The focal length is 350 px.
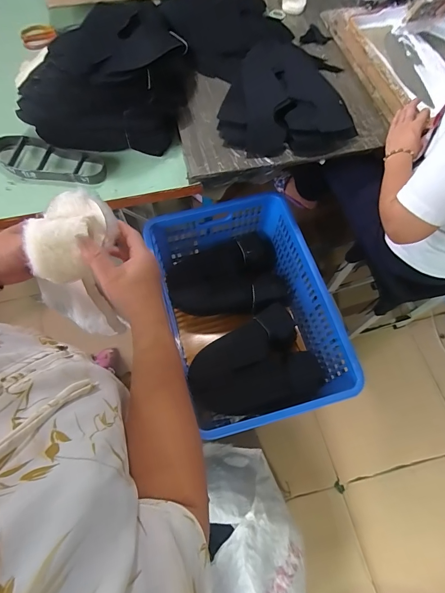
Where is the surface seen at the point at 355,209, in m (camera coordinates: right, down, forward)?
(0.340, -0.227, 0.902)

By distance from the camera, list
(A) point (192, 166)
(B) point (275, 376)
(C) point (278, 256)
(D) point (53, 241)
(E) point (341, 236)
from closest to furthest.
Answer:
(D) point (53, 241) → (A) point (192, 166) → (B) point (275, 376) → (C) point (278, 256) → (E) point (341, 236)

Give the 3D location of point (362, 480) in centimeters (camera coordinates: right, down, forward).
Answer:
(48.3, 63.6, 122.6)

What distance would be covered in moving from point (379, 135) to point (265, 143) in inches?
11.37

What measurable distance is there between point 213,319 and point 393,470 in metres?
0.839

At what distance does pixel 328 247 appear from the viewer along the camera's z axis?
1450 mm

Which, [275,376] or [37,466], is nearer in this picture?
[37,466]

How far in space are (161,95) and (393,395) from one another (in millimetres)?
1443

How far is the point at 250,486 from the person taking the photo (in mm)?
1040

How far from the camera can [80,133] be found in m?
0.796

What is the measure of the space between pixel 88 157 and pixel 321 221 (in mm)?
920

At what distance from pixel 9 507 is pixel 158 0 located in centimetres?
130.1

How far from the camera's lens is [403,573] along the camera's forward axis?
115.0cm

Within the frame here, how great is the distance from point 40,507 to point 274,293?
2.850ft

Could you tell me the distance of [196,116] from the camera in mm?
824

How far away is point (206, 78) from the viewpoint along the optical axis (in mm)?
876

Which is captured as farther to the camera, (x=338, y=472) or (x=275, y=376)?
(x=338, y=472)

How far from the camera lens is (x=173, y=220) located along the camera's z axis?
0.967 m

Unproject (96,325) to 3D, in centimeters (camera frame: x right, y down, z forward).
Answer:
(-19.9, 4.5, 53.7)

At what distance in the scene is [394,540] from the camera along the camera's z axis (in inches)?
46.66

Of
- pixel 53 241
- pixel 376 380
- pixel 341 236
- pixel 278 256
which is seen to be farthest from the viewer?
pixel 376 380

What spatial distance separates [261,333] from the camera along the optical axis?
951 millimetres

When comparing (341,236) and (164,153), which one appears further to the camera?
(341,236)
